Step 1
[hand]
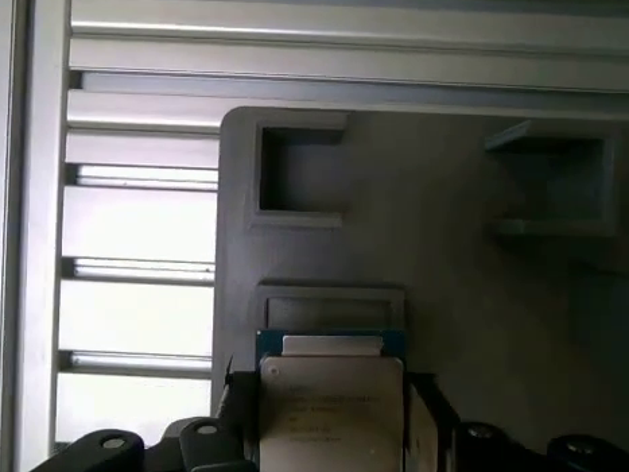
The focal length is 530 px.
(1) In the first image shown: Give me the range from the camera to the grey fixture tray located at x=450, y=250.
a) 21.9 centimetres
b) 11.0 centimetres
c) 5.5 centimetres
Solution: a)
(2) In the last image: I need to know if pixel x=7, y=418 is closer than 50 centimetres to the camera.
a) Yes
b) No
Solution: a)
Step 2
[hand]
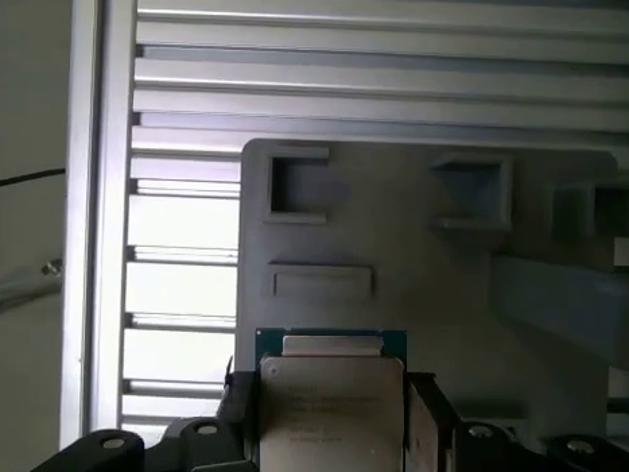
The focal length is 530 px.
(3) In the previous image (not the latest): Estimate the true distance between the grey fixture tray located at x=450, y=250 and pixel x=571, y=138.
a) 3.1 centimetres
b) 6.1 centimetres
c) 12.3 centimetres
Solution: b)
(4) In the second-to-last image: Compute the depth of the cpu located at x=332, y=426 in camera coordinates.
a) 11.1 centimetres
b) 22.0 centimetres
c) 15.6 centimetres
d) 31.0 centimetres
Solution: c)
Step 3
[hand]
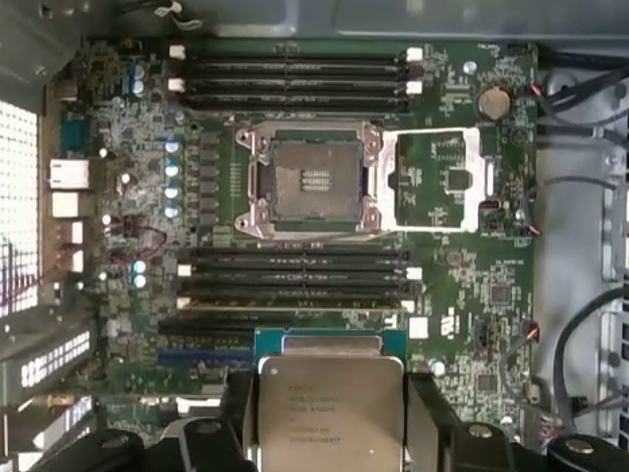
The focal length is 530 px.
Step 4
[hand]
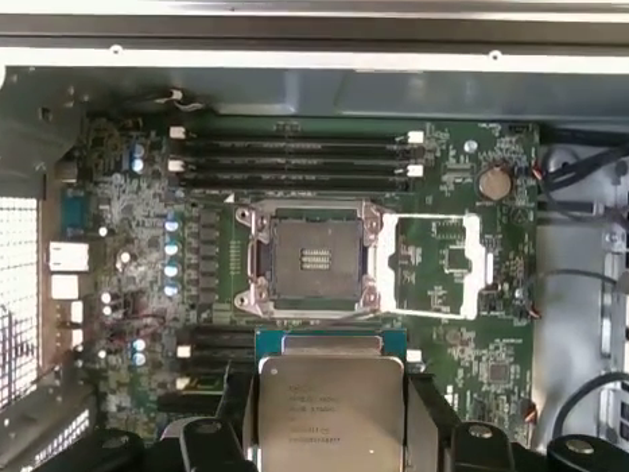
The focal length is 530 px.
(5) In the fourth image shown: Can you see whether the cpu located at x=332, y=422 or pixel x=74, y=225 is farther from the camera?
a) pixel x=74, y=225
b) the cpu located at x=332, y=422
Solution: a)
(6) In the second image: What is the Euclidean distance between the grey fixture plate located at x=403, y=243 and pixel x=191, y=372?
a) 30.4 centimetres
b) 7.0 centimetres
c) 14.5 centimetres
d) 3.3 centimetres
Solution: c)
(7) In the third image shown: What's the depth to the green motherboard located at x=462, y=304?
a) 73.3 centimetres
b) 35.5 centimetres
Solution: b)
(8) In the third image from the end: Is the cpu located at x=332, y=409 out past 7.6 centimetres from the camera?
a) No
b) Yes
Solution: b)
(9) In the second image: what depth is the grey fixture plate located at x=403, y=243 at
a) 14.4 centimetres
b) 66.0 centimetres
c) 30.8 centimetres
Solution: c)
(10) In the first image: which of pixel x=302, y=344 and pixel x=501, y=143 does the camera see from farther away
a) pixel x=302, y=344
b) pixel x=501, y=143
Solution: b)
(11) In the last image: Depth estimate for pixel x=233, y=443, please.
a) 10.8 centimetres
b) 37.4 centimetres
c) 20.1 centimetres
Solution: a)
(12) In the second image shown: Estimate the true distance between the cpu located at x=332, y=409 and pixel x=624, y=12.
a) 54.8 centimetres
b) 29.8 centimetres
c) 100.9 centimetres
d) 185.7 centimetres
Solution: b)
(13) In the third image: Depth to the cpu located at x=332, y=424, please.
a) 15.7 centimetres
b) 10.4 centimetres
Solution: a)
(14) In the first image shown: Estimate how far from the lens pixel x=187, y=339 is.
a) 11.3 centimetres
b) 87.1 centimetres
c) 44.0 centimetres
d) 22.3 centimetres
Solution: d)
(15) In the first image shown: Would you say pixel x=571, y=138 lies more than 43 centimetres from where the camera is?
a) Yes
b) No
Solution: b)
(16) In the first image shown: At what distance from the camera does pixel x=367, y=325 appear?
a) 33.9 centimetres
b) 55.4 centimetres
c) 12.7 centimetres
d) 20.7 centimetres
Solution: d)
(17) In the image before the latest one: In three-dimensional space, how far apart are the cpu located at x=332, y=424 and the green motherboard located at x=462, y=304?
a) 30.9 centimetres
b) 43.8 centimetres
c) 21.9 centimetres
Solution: c)
